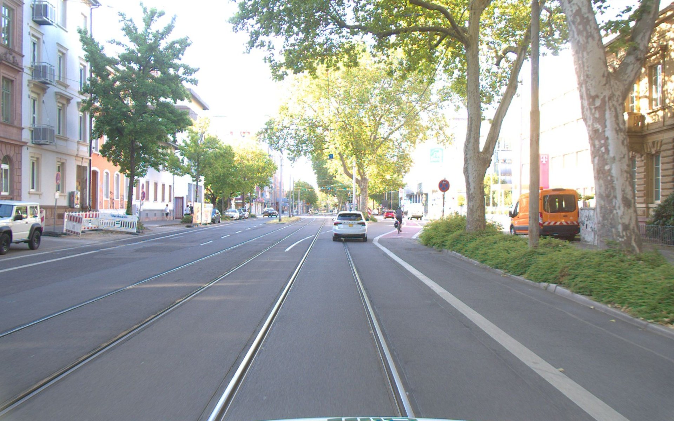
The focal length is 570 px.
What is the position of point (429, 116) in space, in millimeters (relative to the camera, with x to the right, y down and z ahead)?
(10618, -10538, 68981)

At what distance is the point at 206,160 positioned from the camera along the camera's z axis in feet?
184

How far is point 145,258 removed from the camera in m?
17.5

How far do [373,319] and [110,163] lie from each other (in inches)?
1615

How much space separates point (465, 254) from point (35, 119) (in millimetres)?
27144

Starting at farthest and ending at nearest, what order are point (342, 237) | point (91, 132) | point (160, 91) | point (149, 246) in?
point (91, 132) > point (160, 91) > point (342, 237) > point (149, 246)

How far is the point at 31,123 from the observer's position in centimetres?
3247

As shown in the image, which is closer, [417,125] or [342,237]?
[342,237]

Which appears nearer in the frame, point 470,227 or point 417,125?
point 470,227

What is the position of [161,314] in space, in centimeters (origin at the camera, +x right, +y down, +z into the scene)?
(-264, 149, 827)

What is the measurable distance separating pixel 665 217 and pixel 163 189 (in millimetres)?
48708

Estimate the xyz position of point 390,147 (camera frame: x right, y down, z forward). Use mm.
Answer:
(5471, -6478, 64955)

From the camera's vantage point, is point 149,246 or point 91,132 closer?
point 149,246

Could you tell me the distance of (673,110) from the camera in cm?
2580

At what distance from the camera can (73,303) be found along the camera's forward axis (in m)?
8.98

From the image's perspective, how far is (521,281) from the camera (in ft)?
40.9

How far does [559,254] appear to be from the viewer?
12.1m

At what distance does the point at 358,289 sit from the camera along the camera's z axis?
10830mm

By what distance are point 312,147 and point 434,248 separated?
50.6 meters

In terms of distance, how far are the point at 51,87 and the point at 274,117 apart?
33.8 m

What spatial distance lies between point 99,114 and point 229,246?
1889cm

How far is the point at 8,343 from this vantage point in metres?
6.37

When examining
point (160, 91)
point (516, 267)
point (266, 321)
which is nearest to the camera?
point (266, 321)
